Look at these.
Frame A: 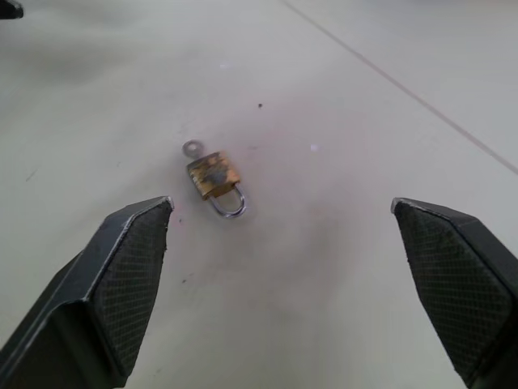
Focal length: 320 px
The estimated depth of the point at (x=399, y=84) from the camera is 26.8 cm.
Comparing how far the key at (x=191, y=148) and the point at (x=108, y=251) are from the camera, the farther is the key at (x=191, y=148).
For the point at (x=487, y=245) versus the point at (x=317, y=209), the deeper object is the point at (x=317, y=209).
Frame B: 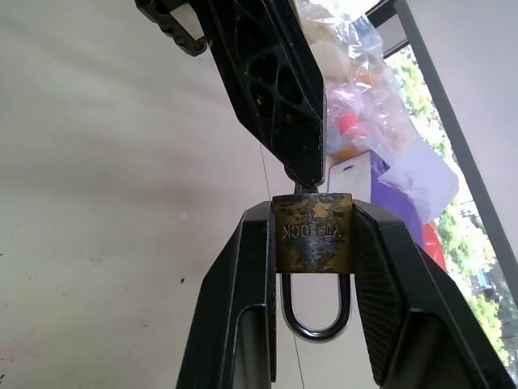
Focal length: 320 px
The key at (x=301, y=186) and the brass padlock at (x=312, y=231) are 2.0 cm apart.
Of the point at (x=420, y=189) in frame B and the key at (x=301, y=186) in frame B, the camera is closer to the key at (x=301, y=186) in frame B.
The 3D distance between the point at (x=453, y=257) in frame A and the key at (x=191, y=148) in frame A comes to 16.9 cm.
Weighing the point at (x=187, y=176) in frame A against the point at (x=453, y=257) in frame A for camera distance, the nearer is the point at (x=453, y=257) in frame A.
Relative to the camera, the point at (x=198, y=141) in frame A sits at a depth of 21.3 cm.
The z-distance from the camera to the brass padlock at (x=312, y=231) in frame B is 9.3 cm.
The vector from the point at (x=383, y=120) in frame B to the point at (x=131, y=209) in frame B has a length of 40.4 cm.
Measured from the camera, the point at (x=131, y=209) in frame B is 21.8 cm away.
